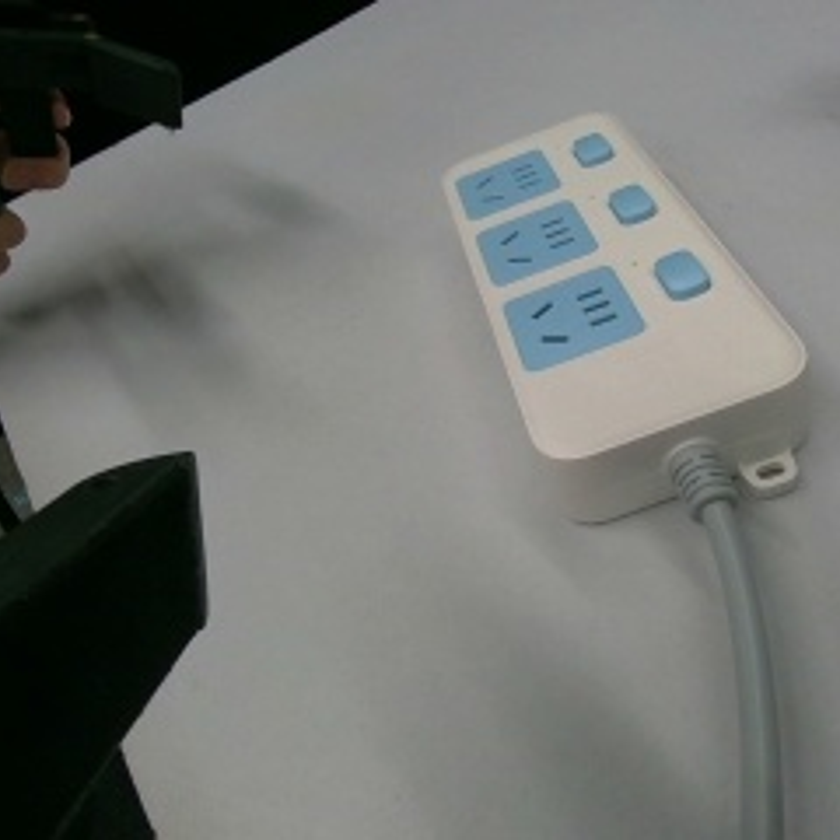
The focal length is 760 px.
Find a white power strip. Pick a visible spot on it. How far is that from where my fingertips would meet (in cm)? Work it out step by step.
Where the fingertips would meet: pixel (548, 478), depth ≈ 11.2 cm
White power strip: pixel (652, 351), depth ≈ 19.4 cm
Ahead = object depth − fingertip depth = 19.4 − 11.2 = 8.2 cm
Right of the fingertips ≈ 3.3 cm
Down from the fingertips ≈ -2.6 cm
Total distance = √(ahead² + right² + down²) = √(8.2² + 3.3² + (-2.6)²) = 9.2 cm
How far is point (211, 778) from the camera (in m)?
0.183
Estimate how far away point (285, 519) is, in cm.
23.4
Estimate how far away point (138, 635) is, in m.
0.077
